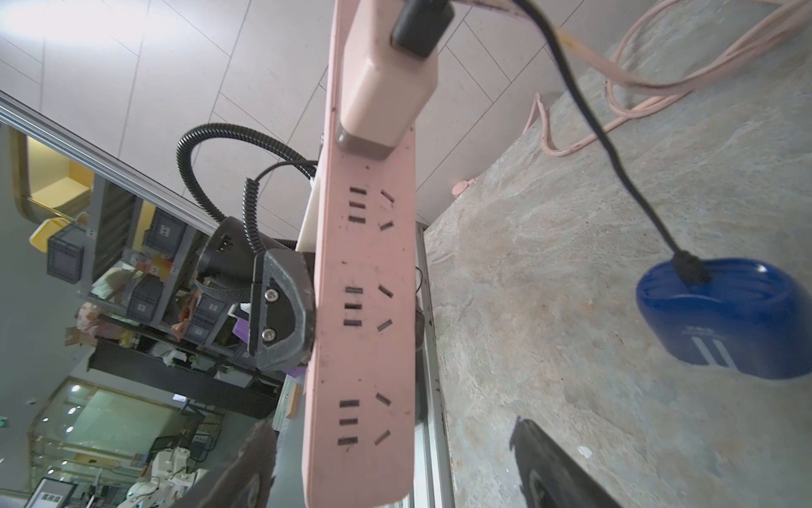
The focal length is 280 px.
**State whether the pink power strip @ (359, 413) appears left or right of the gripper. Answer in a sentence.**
In this image, the pink power strip @ (359, 413) sits on the gripper's left.

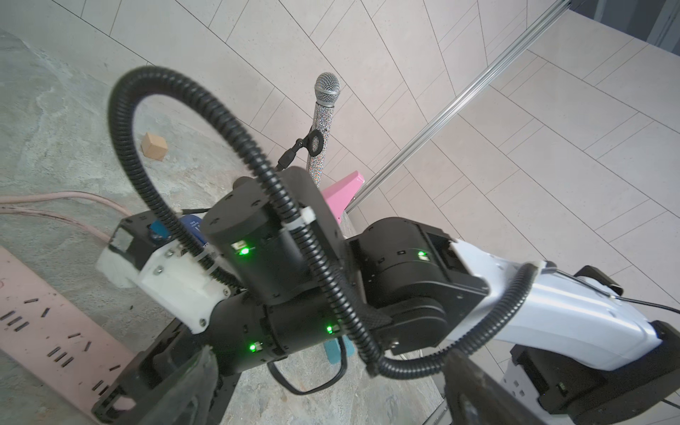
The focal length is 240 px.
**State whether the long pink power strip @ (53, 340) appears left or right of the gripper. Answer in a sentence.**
In this image, the long pink power strip @ (53, 340) sits on the gripper's left.

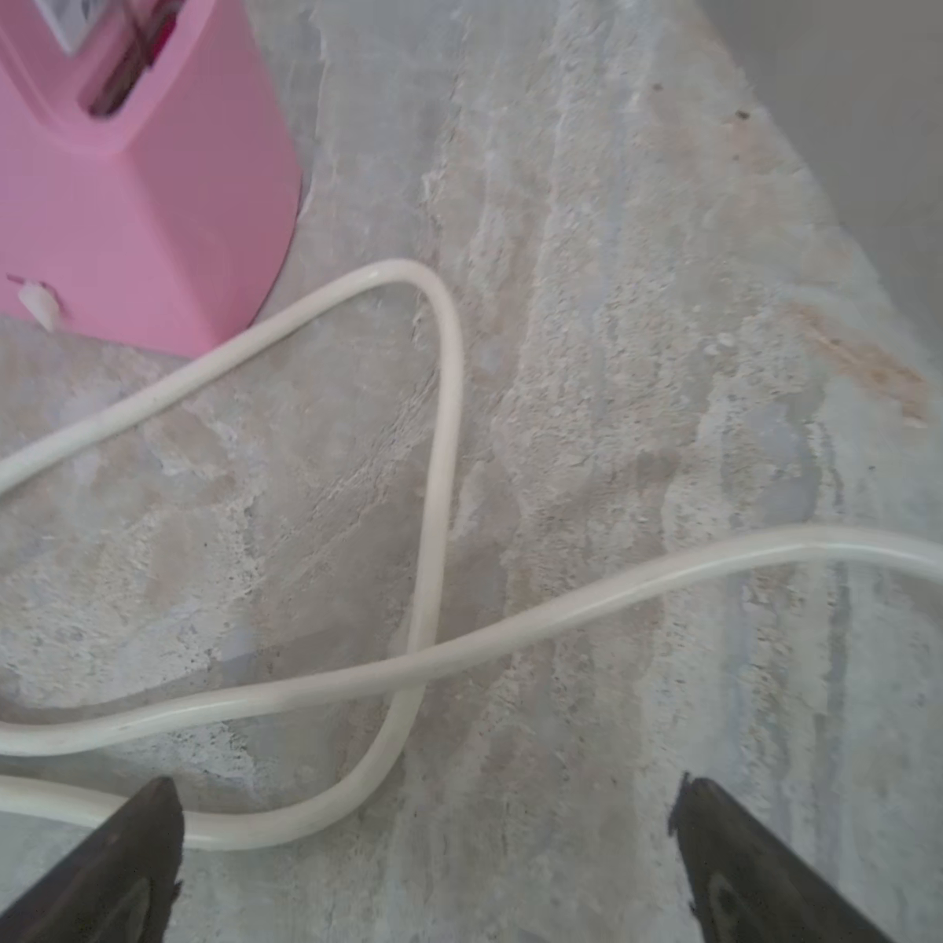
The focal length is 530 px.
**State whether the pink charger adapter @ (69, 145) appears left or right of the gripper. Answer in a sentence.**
In this image, the pink charger adapter @ (69, 145) sits on the gripper's left.

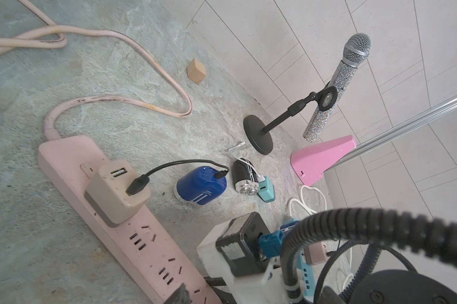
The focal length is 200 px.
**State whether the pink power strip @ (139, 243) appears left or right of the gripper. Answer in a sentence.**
In this image, the pink power strip @ (139, 243) sits on the gripper's left.

